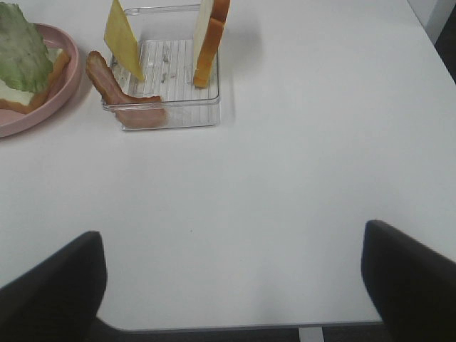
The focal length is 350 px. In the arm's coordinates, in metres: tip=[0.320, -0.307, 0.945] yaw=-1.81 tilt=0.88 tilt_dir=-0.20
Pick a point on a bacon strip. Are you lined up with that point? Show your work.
Bacon strip: pixel (98, 71)
Where the gripper would land, going straight down: (233, 317)
Offset right in the image: about -0.141 m
Offset up in the image: about 0.241 m
Image right, in the arm's axes = (cos(yaw), sin(yaw)) = (cos(-1.81), sin(-1.81)) = (-0.237, -0.972)
Image up, in the arm's axes = (-sin(yaw), cos(yaw)) = (0.972, -0.237)
Move = offset right * image right + offset up * image up = -0.141 * (-0.237, -0.972) + 0.241 * (0.972, -0.237) = (0.268, 0.080) m
New position = tip + move = (0.320, -0.307) + (0.268, 0.080) = (0.588, -0.227) m
Distance to move = sqrt(0.268^2 + 0.080^2) = 0.280 m
Lined up (within 0.02 m)? 0.280 >= 0.02, so no
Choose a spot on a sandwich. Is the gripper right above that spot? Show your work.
Sandwich: pixel (32, 65)
Where the gripper would land, going straight down: (233, 317)
Offset right in the image: about -0.252 m
Offset up in the image: about 0.298 m
Image right, in the arm's axes = (cos(yaw), sin(yaw)) = (cos(-1.81), sin(-1.81)) = (-0.237, -0.972)
Image up, in the arm's axes = (-sin(yaw), cos(yaw)) = (0.972, -0.237)
Move = offset right * image right + offset up * image up = -0.252 * (-0.237, -0.972) + 0.298 * (0.972, -0.237) = (0.349, 0.174) m
New position = tip + move = (0.320, -0.307) + (0.349, 0.174) = (0.669, -0.133) m
Distance to move = sqrt(0.349^2 + 0.174^2) = 0.390 m
Lined up (within 0.02 m)? 0.390 >= 0.02, so no
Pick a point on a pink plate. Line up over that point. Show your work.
Pink plate: pixel (13, 122)
Where the gripper would land, going straight down: (233, 317)
Offset right in the image: about -0.251 m
Offset up in the image: about 0.209 m
Image right, in the arm's axes = (cos(yaw), sin(yaw)) = (cos(-1.81), sin(-1.81)) = (-0.237, -0.972)
Image up, in the arm's axes = (-sin(yaw), cos(yaw)) = (0.972, -0.237)
Move = offset right * image right + offset up * image up = -0.251 * (-0.237, -0.972) + 0.209 * (0.972, -0.237) = (0.263, 0.194) m
New position = tip + move = (0.320, -0.307) + (0.263, 0.194) = (0.583, -0.113) m
Distance to move = sqrt(0.263^2 + 0.194^2) = 0.327 m
Lined up to begin with (within 0.02 m)? 0.327 >= 0.02, so no
